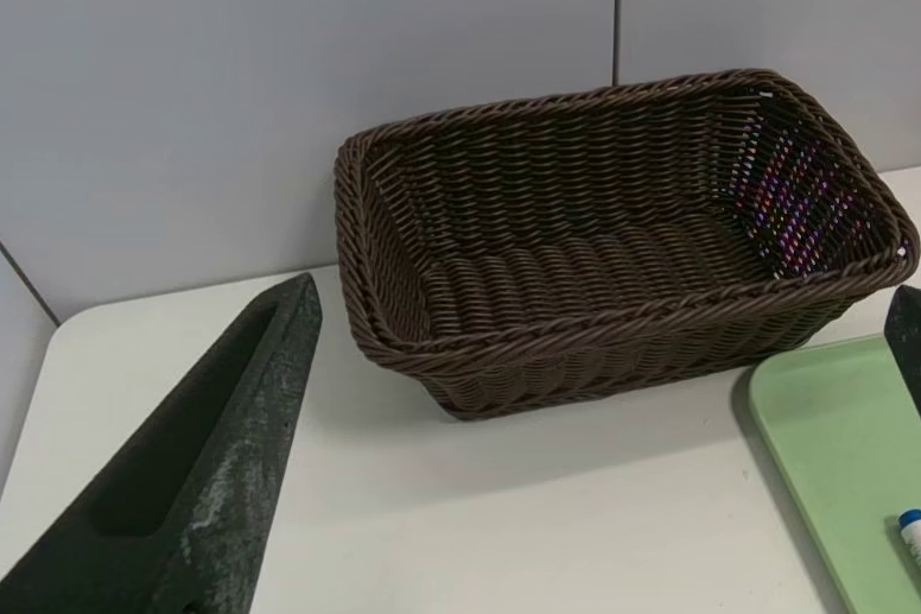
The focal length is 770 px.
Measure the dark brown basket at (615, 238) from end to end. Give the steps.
Physical size ≈ 29.9 cm
Opposite edges: (343, 285), (888, 190)
Size in the image = √((888 − 343)² + (285 − 190)²) = 553 px
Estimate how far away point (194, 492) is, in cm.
7.7
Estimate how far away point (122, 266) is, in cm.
51.6
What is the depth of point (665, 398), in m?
0.456
